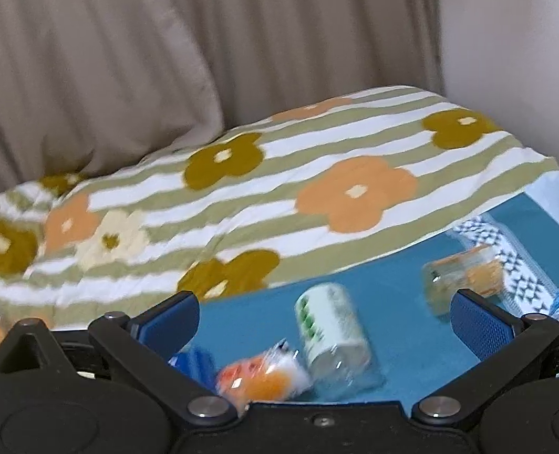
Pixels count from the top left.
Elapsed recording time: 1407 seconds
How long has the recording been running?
1407 seconds
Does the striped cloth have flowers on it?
Yes, it does.
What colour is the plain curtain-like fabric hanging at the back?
Greyish brown
Let me know whether the spot located at (335, 329) is farther from the camera than 20 in.
no
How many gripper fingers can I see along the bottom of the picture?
There are two gripper fingers.
Determine the distance from the spot located at (262, 377) to the spot located at (335, 329).
The distance is about 3.3 in.
The spot located at (262, 377) is how far from the camera?
Its depth is about 13.9 in.
